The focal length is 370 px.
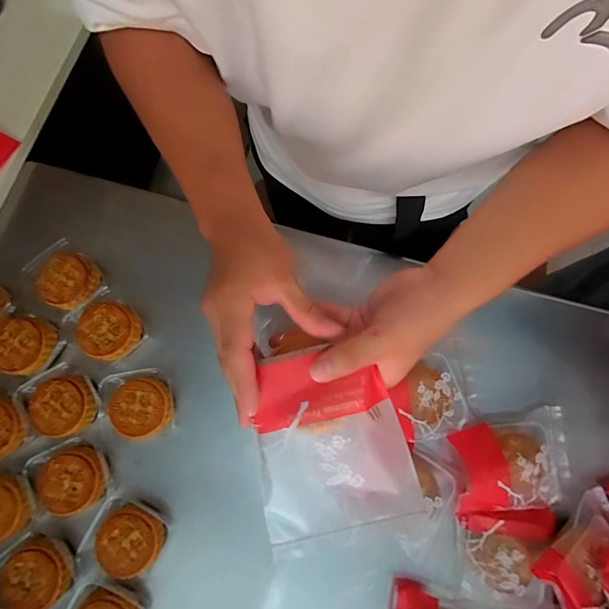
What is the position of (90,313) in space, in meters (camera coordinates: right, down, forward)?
(-0.256, 0.011, 0.456)

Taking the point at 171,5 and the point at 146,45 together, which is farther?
the point at 146,45

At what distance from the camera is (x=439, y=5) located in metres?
0.182

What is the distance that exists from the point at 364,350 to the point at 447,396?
0.224m

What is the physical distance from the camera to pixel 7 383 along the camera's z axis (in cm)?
51.7

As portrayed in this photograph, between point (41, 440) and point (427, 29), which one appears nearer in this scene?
point (427, 29)

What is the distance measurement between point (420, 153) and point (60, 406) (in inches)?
18.05

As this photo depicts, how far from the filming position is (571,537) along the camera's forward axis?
0.376 metres

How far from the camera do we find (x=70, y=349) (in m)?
0.473

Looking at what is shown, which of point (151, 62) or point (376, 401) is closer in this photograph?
point (376, 401)

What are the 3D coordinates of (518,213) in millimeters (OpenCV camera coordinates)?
(156, -66, 267)

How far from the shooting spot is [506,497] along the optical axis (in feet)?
1.272

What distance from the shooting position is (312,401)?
260mm

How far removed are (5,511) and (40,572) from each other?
0.076 meters

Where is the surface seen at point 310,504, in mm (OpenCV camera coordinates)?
(5, 142, 266)

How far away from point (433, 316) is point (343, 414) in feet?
0.302

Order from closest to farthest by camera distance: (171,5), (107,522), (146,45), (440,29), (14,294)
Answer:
(440,29) → (171,5) → (146,45) → (107,522) → (14,294)

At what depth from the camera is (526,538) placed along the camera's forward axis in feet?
1.279

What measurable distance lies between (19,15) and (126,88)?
1.448 feet

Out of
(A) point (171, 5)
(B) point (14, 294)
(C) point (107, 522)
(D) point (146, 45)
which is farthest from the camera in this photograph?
(B) point (14, 294)

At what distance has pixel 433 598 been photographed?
396 mm

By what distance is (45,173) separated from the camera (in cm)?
53.5

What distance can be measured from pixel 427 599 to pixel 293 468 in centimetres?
27.6
